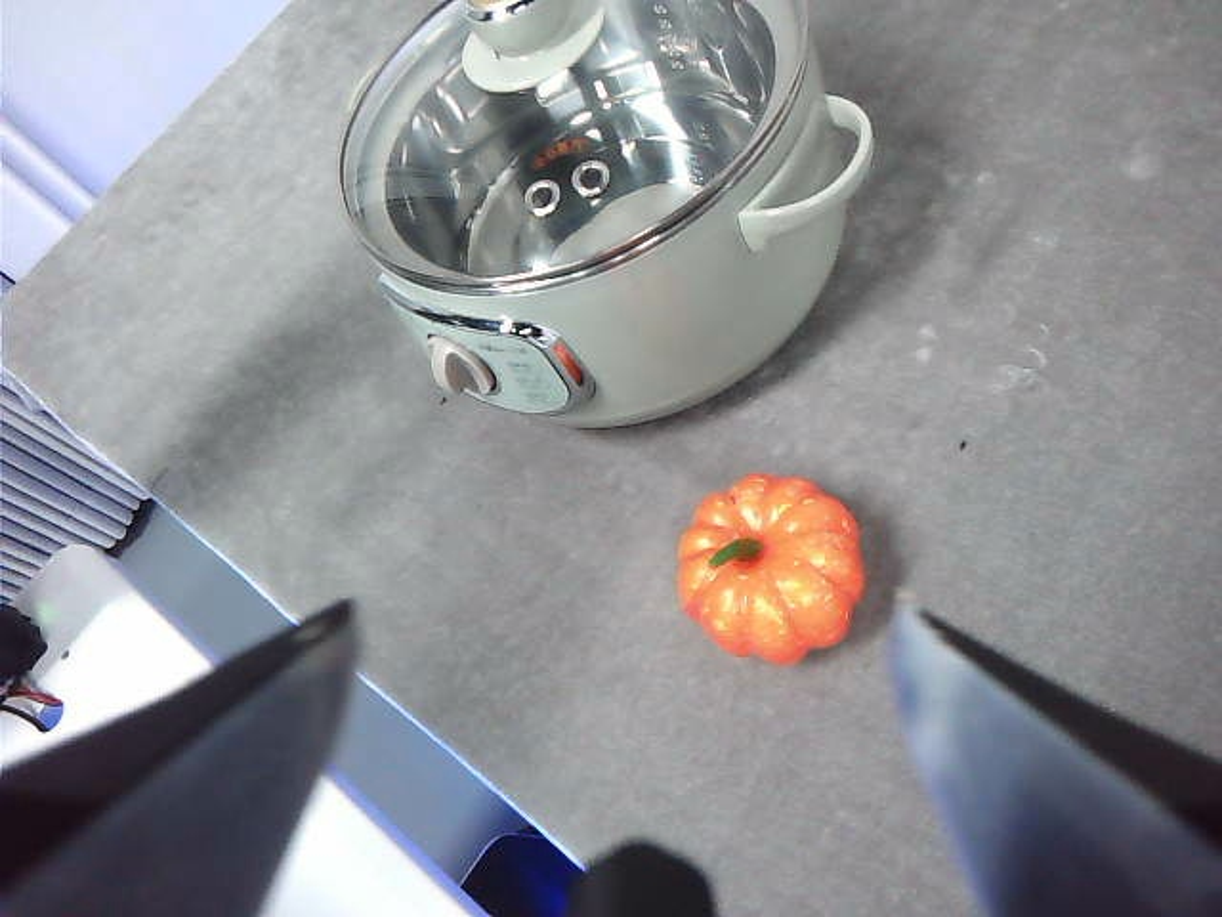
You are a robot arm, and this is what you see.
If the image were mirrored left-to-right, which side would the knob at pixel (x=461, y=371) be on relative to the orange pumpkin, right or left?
Right

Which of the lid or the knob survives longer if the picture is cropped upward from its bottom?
The lid

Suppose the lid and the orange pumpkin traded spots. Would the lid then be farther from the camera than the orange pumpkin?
No

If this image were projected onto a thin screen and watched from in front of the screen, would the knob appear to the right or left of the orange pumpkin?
Left

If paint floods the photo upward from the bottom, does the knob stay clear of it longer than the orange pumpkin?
Yes

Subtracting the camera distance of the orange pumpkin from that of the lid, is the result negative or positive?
Positive

